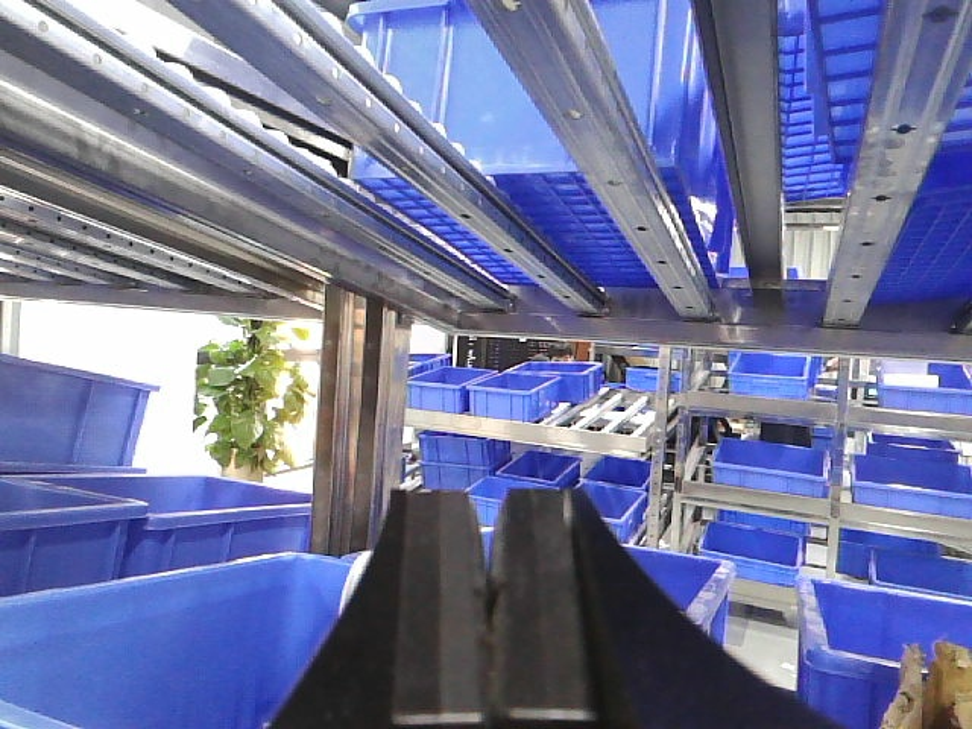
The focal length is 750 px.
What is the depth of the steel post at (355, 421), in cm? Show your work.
True size ≈ 11.5 cm
Edge pixels: (317, 418), (400, 425)
Size in the image = √((400 − 317)² + (425 − 418)²) = 83 px
Distance = focal length × true size / size in the image = 750 × 11.5 / 83 = 103.9 cm
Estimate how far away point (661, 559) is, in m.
1.016
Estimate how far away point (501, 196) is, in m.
0.665
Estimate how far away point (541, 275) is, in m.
0.844
